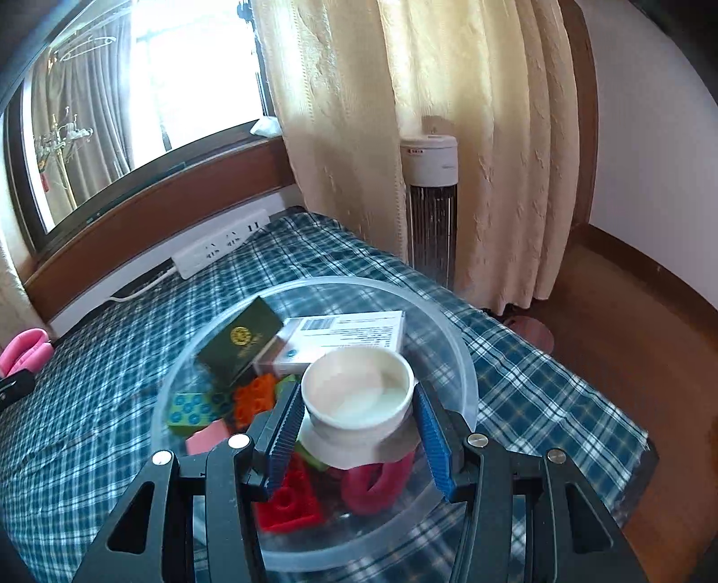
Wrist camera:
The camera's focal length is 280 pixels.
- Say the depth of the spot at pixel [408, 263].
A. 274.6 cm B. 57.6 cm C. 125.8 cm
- B. 57.6 cm
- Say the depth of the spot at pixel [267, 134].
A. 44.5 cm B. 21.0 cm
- A. 44.5 cm
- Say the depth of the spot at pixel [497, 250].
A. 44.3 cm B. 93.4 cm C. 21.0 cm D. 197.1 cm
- B. 93.4 cm
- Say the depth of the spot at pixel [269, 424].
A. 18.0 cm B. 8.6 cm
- B. 8.6 cm
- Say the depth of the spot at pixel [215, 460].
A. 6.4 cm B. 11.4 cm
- A. 6.4 cm
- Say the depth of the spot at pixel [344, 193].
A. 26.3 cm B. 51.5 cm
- B. 51.5 cm
